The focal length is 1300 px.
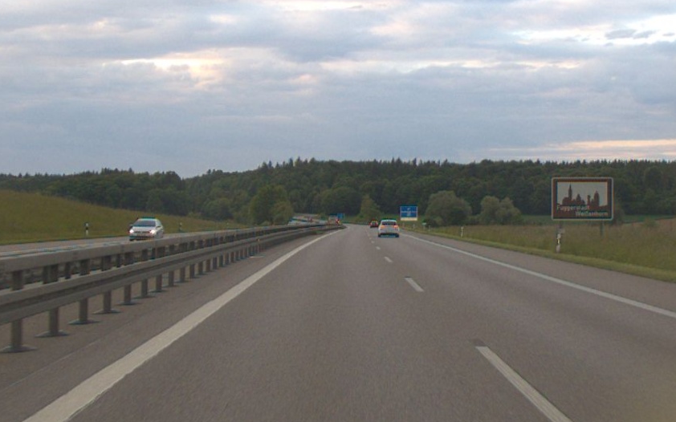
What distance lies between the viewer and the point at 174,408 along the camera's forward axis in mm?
10361

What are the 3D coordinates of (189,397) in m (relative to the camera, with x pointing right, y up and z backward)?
(-1.26, -1.51, -11.04)

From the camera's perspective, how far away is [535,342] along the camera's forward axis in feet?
53.5

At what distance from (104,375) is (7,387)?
0.91 meters

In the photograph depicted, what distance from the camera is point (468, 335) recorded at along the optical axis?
1703cm

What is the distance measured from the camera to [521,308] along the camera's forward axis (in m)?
22.6

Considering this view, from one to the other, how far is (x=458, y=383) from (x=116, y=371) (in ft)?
10.9

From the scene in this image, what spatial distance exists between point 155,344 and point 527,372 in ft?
15.5

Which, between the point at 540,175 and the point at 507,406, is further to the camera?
the point at 540,175

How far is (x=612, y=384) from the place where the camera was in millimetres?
12161

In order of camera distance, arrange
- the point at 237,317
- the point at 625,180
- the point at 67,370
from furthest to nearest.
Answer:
the point at 625,180 → the point at 237,317 → the point at 67,370

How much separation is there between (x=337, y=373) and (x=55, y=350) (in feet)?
13.4

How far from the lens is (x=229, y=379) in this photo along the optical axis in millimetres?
12080

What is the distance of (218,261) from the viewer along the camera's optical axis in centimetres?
3946

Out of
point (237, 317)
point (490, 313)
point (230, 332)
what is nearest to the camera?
point (230, 332)

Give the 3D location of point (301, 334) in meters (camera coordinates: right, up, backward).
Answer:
(-0.48, -1.55, -17.14)

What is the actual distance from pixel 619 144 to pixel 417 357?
50.7 metres

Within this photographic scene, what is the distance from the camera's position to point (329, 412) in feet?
33.2

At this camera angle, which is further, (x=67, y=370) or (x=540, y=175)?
(x=540, y=175)

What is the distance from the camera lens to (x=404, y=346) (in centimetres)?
1547

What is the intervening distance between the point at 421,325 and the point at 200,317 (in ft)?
10.9

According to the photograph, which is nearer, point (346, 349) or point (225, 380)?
point (225, 380)

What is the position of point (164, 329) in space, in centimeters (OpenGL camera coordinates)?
(-233, -152, -1751)
